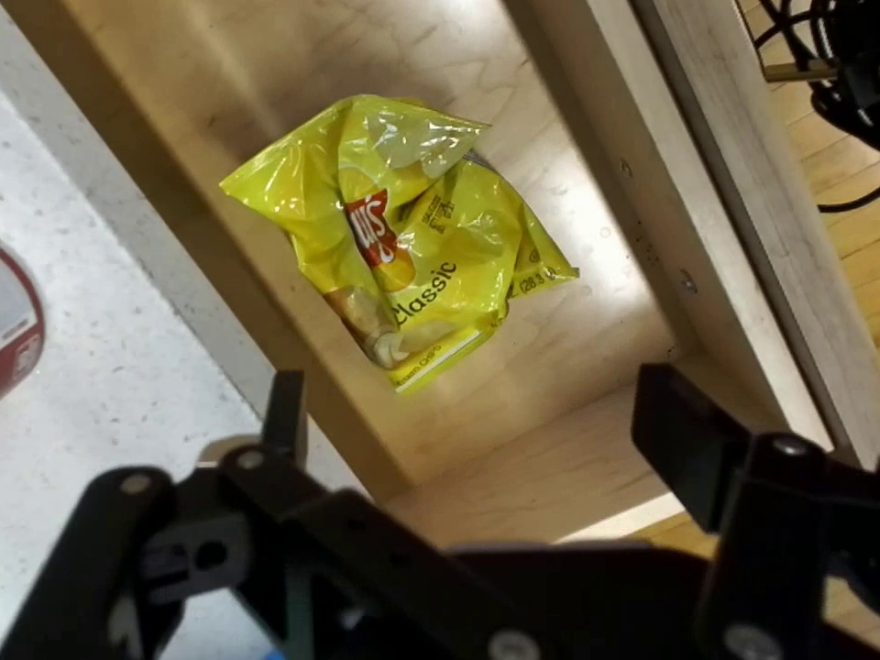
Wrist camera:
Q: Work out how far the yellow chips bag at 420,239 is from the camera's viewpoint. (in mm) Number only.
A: 300
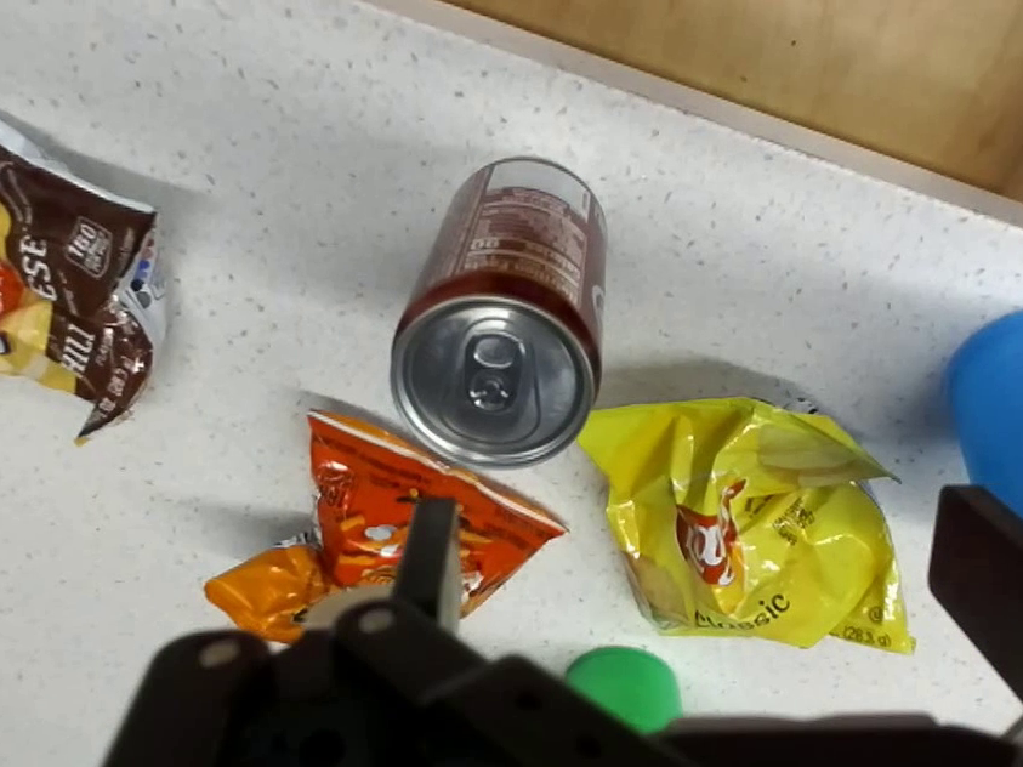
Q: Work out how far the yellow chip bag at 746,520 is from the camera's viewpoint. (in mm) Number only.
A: 350
